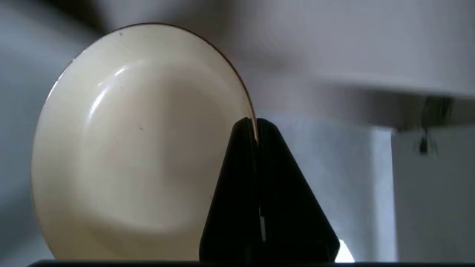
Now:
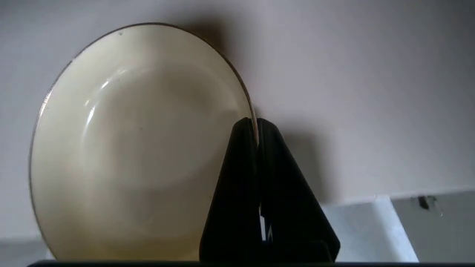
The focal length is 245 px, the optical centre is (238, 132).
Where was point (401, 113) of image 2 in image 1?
[460, 33]
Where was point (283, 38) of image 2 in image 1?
out of view
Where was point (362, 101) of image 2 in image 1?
[437, 19]
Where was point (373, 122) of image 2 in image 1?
[438, 34]
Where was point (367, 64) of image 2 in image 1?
out of view
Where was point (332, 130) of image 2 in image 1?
[408, 33]
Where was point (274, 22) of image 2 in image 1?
out of view
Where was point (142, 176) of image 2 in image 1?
[261, 31]
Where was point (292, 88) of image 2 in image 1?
out of view
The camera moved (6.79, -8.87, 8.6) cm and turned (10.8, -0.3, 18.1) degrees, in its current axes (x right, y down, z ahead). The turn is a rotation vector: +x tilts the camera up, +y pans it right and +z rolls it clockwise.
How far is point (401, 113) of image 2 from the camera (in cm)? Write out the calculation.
Match in image 1: (460, 33)
Lens distortion: small
With the camera's turn undone = (460, 33) rotated by (-10.8, 0.3, -18.1) degrees = (413, 24)
Disparity in y = 24 − 113 = -89 px
Pixels from centre = 24 − 132 = -108 px
Depth = (focal length × move down − pixels from centre × move ahead) ÷ disparity = (245 × (-8.87) − (-108) × 8.6) ÷ (-89) = (-2173.15 − (-928.8)) ÷ (-89) = -1244.35 ÷ (-89) = 14.0 cm
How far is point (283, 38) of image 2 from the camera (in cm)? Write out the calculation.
Match in image 1: out of view, so can't triangulate
Estimated depth ≈ 16.4 cm
